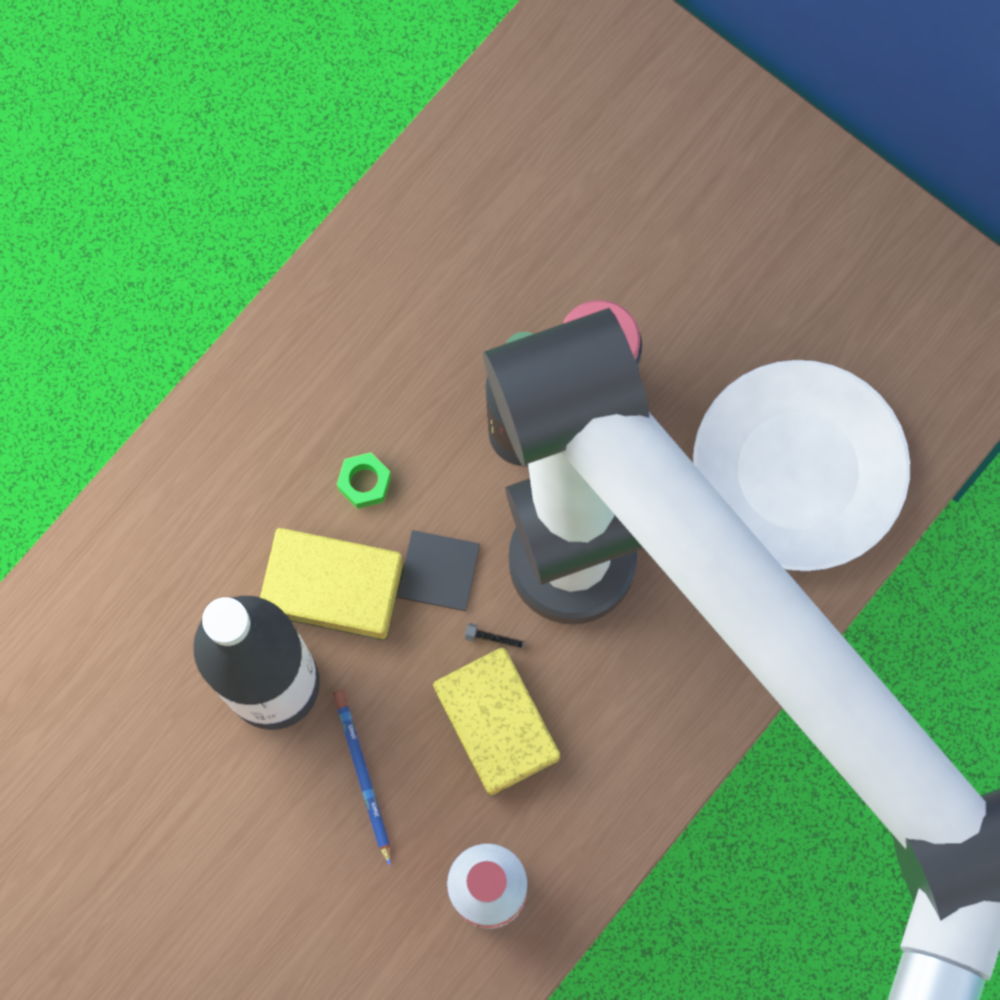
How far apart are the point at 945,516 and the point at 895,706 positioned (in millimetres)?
1138

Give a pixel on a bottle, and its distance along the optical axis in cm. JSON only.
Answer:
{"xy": [487, 886], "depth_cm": 166.7}

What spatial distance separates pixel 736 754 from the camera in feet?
5.936

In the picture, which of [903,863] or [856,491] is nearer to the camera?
[903,863]

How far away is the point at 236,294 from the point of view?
103.63 inches

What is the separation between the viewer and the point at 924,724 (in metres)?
2.512

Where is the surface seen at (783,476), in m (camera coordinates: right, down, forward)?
(0.233, -0.019, 1.855)

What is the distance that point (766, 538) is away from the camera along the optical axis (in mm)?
1836

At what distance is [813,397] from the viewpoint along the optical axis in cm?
186.4

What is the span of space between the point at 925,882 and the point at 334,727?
550 mm

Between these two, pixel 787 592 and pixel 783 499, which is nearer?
pixel 787 592

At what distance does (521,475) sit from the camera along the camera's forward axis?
1.862 meters

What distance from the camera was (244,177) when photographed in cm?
266.4

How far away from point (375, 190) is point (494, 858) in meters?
0.586

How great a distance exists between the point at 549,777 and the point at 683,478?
44.6 centimetres

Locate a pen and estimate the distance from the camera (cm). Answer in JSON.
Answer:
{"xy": [362, 773], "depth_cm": 180.0}

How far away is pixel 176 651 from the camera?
1833 mm

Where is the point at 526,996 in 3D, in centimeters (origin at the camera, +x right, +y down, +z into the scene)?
(2.1, 38.9, 176.9)

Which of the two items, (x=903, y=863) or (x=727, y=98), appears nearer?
(x=903, y=863)
